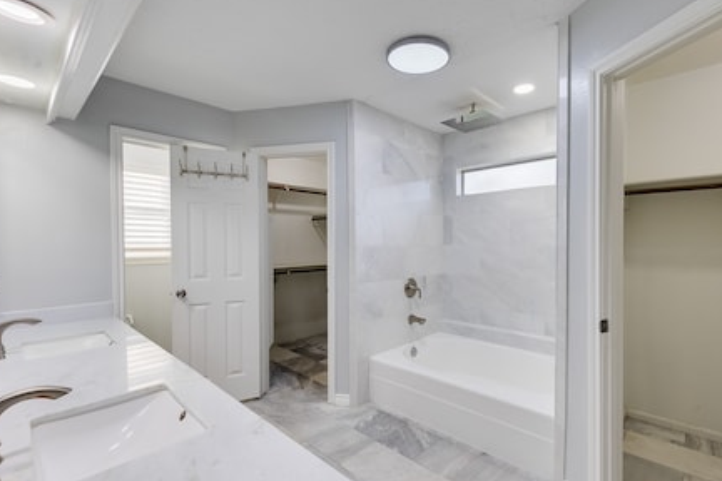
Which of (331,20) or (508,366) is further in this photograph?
(508,366)

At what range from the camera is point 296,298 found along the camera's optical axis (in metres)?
4.85

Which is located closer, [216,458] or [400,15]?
[216,458]

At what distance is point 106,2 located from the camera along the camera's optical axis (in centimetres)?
135

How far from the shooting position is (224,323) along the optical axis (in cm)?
300

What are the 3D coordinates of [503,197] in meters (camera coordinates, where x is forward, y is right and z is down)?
(2.93, 1.28, -0.36)

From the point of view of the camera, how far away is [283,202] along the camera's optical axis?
4526mm

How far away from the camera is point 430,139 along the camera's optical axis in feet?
11.1

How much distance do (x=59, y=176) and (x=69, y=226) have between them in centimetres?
31

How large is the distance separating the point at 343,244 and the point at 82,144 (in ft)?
5.80

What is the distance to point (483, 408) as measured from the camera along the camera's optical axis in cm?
204

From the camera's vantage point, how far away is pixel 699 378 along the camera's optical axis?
6.52ft

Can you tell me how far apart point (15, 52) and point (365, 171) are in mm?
1870

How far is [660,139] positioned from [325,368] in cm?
337

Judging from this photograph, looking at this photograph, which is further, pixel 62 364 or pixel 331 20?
pixel 331 20

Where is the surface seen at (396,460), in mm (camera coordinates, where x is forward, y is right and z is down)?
(2020, 240, 1296)

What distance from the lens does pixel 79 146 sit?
2.51 m

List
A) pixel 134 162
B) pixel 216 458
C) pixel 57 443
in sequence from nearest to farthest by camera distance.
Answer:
pixel 216 458 < pixel 57 443 < pixel 134 162

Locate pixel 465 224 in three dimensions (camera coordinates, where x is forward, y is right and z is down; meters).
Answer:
(3.25, 1.04, -0.14)

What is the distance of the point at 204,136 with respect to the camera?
3.00m

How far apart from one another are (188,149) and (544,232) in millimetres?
2820

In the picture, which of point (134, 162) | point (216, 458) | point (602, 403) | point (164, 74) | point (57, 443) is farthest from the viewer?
point (134, 162)

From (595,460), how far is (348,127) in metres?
2.54
